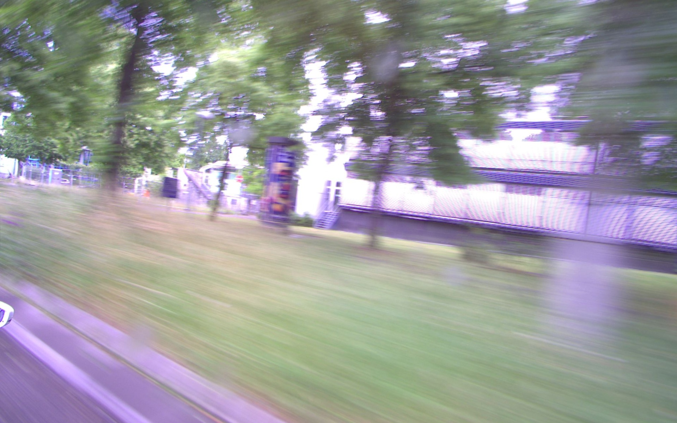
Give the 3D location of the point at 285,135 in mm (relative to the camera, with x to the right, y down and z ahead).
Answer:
(-2447, -3688, 15566)

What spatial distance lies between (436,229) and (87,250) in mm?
24991

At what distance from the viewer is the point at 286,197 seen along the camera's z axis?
50.7 feet

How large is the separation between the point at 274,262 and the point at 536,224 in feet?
76.4

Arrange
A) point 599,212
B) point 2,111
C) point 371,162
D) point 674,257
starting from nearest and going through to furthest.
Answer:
point 599,212
point 2,111
point 371,162
point 674,257

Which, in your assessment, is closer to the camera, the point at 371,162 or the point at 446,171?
the point at 446,171

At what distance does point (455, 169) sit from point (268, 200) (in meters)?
7.98

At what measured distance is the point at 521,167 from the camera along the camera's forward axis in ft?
78.1

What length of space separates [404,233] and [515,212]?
8.06 metres

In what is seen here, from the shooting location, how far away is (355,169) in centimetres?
1586

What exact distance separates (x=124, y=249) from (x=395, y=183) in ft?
82.8

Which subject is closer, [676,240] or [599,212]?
[599,212]

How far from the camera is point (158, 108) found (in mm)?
8908

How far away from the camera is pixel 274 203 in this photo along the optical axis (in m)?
15.3

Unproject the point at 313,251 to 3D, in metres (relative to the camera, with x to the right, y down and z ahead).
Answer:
(-0.49, 0.54, 6.51)

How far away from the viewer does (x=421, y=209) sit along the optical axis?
87.9 feet

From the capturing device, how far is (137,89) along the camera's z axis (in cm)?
494

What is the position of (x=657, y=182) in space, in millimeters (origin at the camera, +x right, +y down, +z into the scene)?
(3332, -390, 3659)

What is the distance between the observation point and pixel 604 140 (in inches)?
136

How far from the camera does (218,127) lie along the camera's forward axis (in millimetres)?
18918

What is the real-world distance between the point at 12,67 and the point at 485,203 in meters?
24.8

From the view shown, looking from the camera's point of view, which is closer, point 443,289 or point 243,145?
point 443,289

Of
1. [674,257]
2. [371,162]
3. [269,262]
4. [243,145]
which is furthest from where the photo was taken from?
[674,257]
